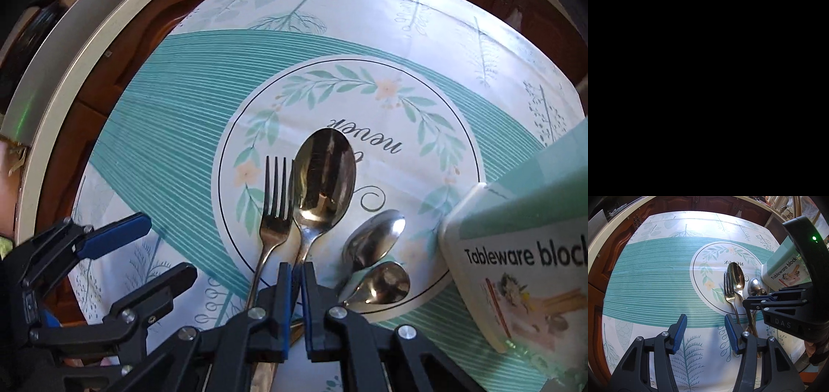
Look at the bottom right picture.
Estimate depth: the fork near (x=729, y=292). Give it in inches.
7.1 inches
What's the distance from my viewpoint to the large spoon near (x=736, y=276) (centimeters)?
18.3 centimeters
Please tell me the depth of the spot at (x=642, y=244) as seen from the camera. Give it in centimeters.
20.6 centimeters
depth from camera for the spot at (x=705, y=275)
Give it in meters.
0.191 meters
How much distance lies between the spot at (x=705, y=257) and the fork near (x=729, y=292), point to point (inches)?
3.9 inches
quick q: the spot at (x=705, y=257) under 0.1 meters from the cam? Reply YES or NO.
NO
